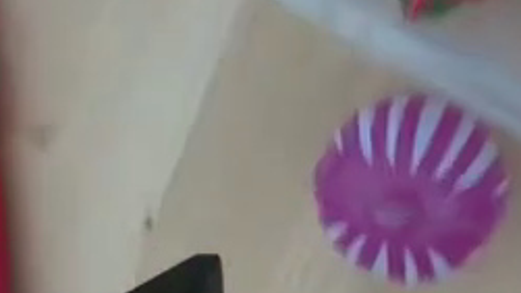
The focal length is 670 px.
Question: Would the purple striped ball survive a crop that discards the left half of the image?
A) no B) yes
Answer: B

Question: Assuming grippers parked at each side edge of the image and the closer one picks things up, will the right gripper pick up the purple striped ball?
A) yes B) no
Answer: A

